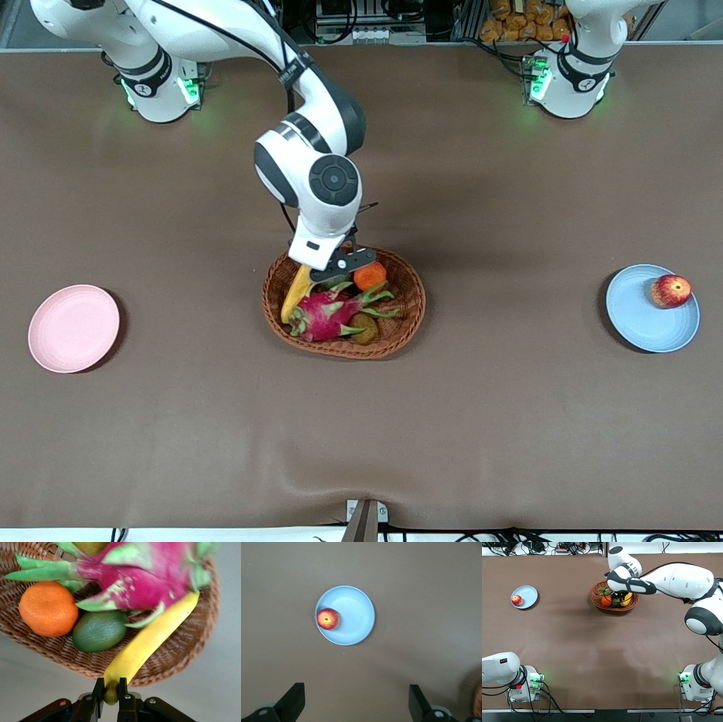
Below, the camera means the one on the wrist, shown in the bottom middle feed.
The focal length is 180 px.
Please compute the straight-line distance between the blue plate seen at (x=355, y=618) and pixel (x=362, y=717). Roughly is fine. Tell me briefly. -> roughly 36 cm
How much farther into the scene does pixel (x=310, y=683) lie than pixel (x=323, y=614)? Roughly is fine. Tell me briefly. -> Roughly 10 cm.
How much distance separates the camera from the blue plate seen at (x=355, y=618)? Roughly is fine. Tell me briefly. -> I'd estimate 61 cm.
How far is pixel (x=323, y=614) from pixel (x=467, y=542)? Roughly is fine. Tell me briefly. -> About 52 cm.
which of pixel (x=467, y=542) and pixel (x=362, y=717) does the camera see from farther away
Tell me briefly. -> Looks like pixel (x=362, y=717).
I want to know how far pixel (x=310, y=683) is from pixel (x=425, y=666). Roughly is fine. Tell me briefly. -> Estimated: 42 cm.
